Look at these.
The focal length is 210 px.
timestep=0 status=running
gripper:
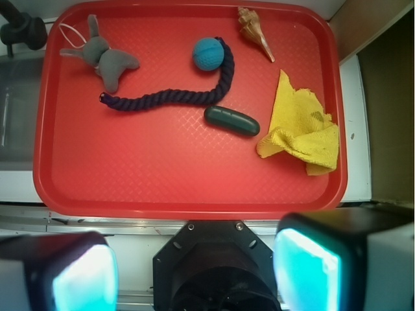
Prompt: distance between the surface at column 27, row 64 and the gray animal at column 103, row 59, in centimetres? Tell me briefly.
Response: approx 14.5 cm

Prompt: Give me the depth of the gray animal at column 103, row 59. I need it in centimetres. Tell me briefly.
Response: Maybe 25.7 cm.

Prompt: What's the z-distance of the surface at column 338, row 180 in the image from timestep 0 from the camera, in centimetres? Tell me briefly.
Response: Close to 27.4 cm.

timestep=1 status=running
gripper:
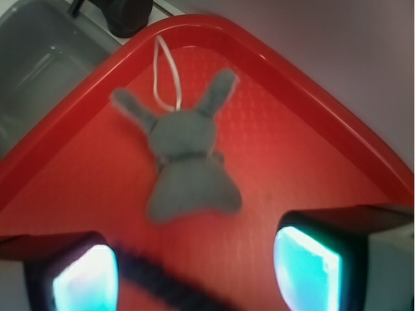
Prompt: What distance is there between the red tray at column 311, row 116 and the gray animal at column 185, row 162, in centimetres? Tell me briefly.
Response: Just about 9.9 cm.

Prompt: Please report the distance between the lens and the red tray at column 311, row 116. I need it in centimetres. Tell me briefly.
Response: 14.6 cm or so.

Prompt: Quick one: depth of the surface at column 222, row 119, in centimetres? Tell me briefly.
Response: Roughly 15.0 cm from the viewpoint.

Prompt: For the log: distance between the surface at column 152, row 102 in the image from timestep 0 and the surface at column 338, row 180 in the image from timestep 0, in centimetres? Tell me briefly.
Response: Roughly 26.4 cm in a straight line.

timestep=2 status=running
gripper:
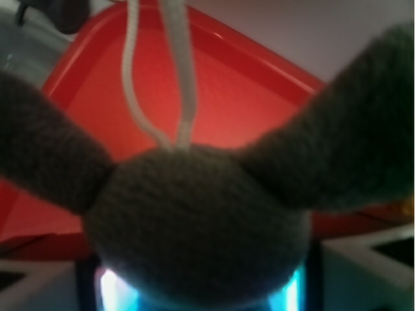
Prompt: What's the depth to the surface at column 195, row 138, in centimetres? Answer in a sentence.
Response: It's roughly 15.9 cm from the lens.

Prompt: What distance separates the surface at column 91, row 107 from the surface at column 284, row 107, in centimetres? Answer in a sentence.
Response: I get 14.5 cm.

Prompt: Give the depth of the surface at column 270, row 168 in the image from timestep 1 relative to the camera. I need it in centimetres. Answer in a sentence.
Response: That's 14.3 cm.

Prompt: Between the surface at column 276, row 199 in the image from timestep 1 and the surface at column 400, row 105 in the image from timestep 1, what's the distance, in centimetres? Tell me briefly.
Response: Around 9.1 cm, point to point.

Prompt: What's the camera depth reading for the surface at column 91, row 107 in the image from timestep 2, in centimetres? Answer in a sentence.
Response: The surface at column 91, row 107 in the image from timestep 2 sits about 15.8 cm away.

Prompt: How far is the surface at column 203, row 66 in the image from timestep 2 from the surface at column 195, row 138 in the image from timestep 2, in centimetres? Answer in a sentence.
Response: It's about 5.5 cm.

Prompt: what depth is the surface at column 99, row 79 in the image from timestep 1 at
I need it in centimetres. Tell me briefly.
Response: Maybe 13.8 cm.

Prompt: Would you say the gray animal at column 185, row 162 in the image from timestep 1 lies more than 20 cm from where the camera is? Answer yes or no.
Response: No

